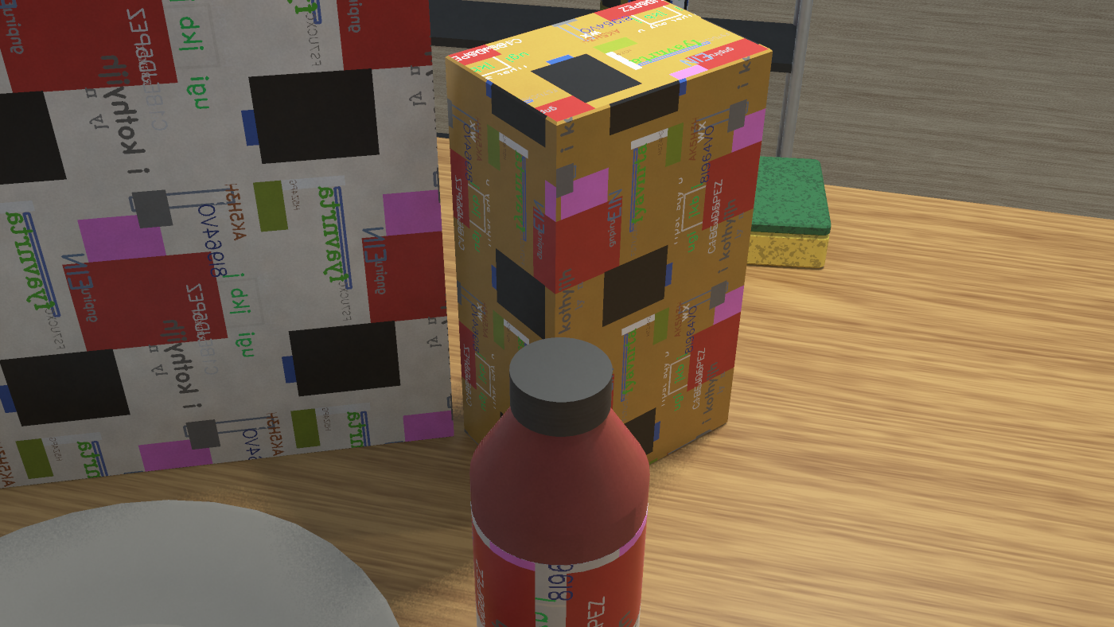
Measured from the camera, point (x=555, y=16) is 2205 mm away.
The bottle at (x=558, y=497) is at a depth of 344 mm.
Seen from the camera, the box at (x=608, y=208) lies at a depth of 405 mm.
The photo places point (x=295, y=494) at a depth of 484 mm.
